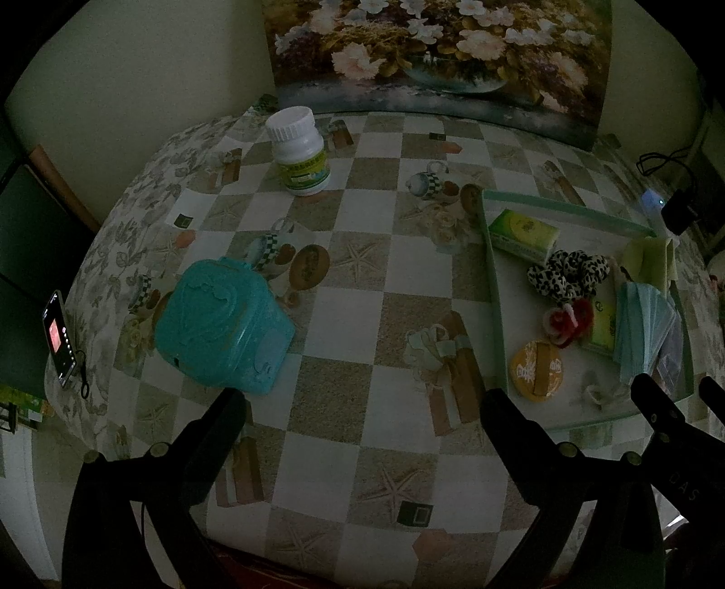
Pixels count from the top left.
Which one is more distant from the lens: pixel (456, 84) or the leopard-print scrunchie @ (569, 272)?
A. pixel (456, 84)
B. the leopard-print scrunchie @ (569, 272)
A. pixel (456, 84)

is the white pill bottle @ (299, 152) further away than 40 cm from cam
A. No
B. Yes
A. No

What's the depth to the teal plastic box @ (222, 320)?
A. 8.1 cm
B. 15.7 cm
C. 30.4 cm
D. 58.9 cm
B. 15.7 cm

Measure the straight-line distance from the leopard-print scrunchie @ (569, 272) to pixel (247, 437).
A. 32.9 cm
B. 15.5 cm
A. 32.9 cm

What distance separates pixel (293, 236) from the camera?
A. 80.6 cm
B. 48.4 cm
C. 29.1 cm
C. 29.1 cm

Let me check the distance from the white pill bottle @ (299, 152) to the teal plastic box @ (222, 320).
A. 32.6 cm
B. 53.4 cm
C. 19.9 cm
C. 19.9 cm

